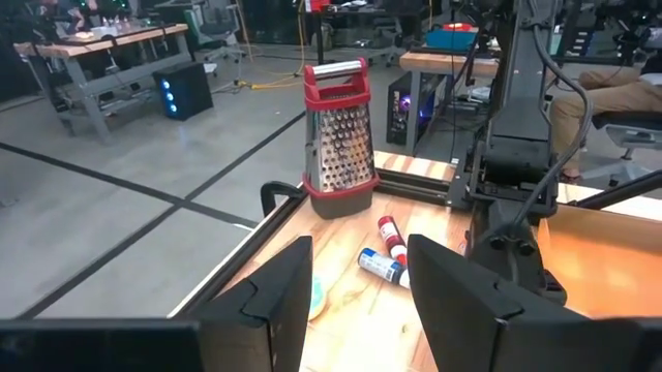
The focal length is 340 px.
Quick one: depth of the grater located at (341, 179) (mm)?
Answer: The depth is 678mm.
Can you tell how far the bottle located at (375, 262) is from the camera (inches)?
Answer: Its depth is about 22.6in.
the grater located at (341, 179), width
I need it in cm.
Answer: It measures about 12.5cm.
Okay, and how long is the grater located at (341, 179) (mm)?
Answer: Roughly 308mm at its longest.
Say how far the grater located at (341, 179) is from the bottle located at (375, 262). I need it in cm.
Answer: 18.8cm or so.
